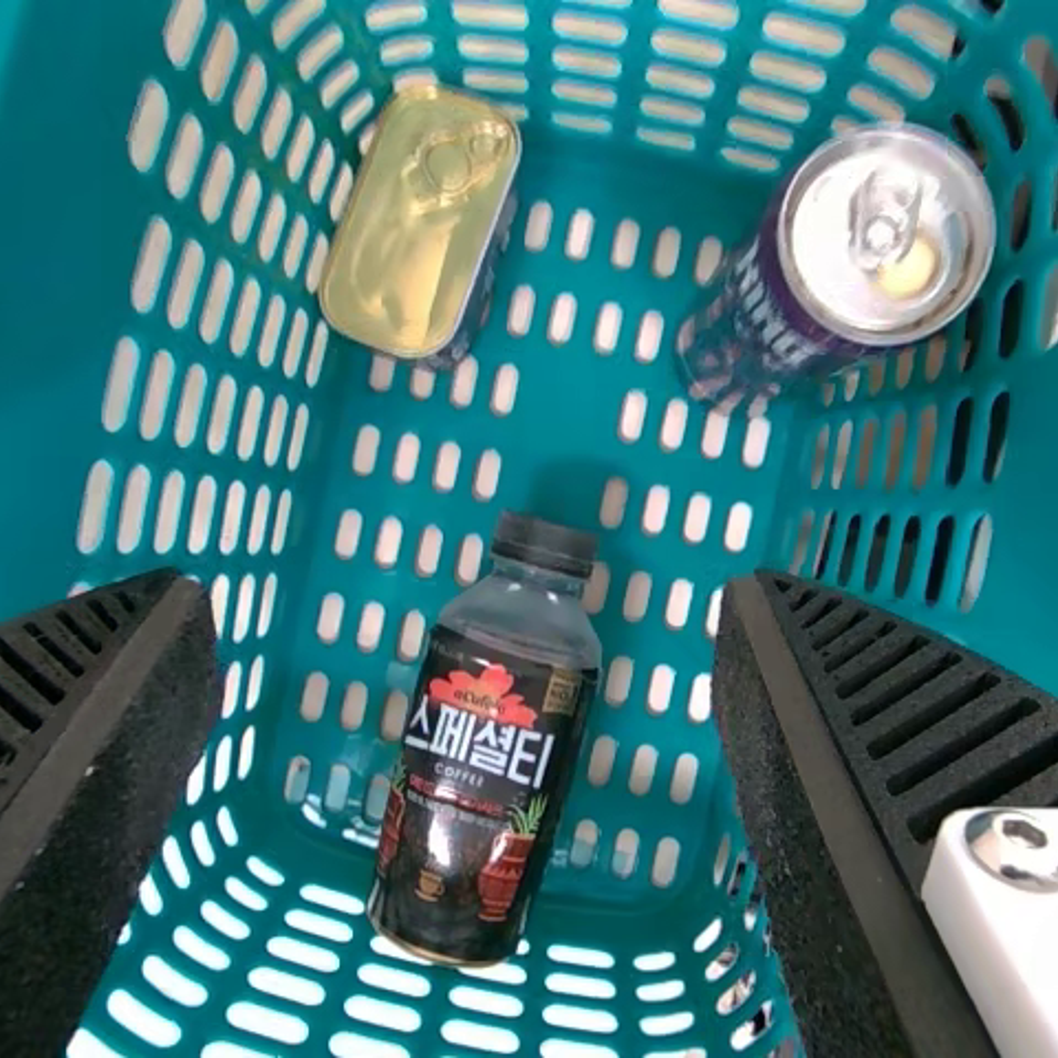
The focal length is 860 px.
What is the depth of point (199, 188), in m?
0.244
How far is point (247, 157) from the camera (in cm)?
26.4
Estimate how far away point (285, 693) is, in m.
0.371
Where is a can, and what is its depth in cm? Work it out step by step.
Pixel: (419, 241)
Edge pixels: (389, 354), (461, 93)
Apparent span = sqrt((461 - 389)**2 + (354 - 93)**2) = 271 px
Physical span ~ 10.1 cm
Distance = focal length * physical span / apparent span = 860 * 10.1 / 271 = 32.1 cm
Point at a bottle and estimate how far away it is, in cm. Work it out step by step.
Pixel: (497, 710)
Edge pixels: (428, 958), (551, 526)
Apparent span = sqrt((551 - 428)**2 + (958 - 526)**2) = 449 px
Physical span ~ 16.0 cm
Distance = focal length * physical span / apparent span = 860 * 16.0 / 449 = 30.6 cm
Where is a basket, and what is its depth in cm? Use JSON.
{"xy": [131, 395], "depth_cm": 23.5}
